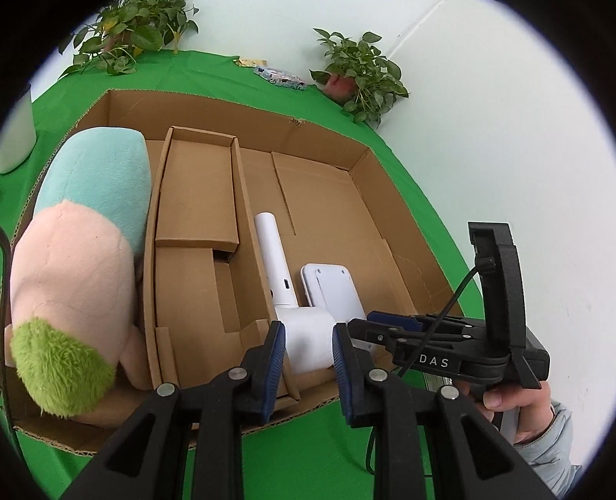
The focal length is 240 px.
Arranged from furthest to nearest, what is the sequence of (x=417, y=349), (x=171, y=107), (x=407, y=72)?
(x=407, y=72) > (x=171, y=107) > (x=417, y=349)

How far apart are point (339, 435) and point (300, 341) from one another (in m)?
0.117

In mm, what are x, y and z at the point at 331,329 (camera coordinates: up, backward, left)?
(-61, -173, -18)

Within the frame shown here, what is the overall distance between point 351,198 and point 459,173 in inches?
20.09

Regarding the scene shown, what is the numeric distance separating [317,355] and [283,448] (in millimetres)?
92

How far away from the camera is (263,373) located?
75mm

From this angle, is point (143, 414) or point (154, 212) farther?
point (154, 212)

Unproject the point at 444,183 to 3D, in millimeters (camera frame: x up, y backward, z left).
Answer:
(231, -687, -460)

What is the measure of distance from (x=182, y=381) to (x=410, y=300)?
316 millimetres

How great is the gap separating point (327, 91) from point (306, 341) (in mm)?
1047

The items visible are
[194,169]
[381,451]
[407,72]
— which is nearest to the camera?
[381,451]

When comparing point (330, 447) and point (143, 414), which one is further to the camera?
point (330, 447)

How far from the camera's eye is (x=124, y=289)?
9.8 cm

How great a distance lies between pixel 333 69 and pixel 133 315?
1.011 meters

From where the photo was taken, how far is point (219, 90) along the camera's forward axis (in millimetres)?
449

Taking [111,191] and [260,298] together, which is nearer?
[111,191]

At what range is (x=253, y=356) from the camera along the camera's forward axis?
3.36 inches

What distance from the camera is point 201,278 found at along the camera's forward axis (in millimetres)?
161

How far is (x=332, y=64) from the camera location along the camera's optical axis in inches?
28.99

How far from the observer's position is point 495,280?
0.374 ft

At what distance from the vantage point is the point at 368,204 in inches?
16.02

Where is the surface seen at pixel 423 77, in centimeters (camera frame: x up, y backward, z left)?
(71.4, -69.7, -46.3)

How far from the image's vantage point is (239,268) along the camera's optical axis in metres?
0.185
